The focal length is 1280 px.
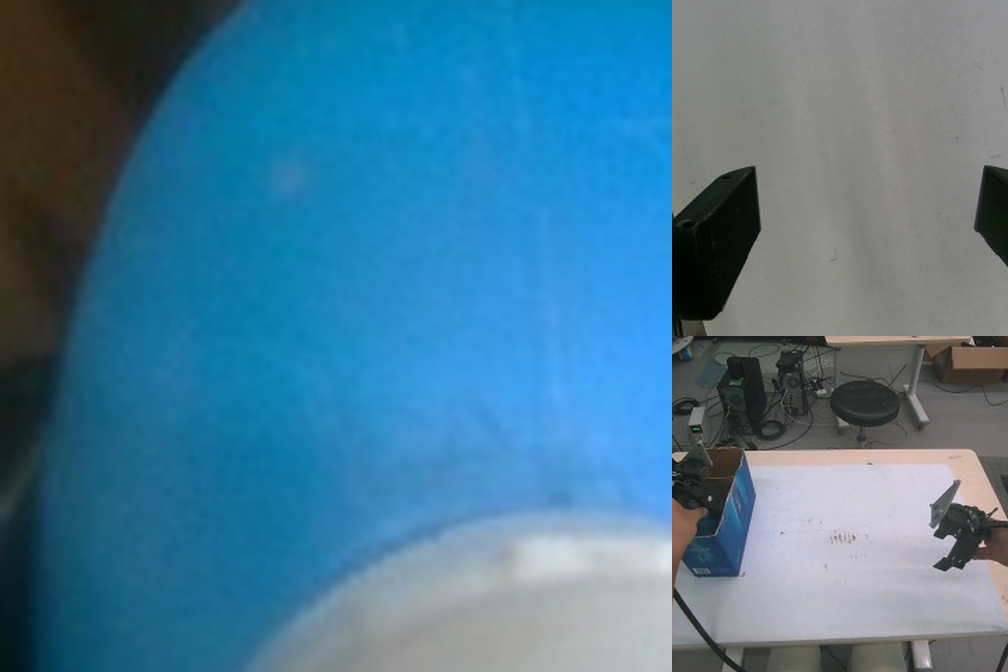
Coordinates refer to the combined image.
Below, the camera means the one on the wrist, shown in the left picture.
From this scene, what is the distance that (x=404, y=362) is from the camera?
7.5 centimetres

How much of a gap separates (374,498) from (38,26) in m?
0.079

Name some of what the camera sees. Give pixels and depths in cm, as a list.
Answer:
- blue bottle [504,339]: 7.5 cm

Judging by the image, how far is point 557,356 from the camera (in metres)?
0.075

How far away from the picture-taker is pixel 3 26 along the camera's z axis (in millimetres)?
121

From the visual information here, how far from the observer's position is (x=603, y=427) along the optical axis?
7.3 centimetres

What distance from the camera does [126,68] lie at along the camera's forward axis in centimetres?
16.1

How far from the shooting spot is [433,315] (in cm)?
7.6

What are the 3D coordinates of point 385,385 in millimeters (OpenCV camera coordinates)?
(3, 3, 74)

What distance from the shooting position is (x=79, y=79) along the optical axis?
143 millimetres

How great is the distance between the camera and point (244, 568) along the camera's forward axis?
0.073 metres

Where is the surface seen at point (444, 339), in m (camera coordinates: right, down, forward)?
(0.006, 0.000, 0.075)
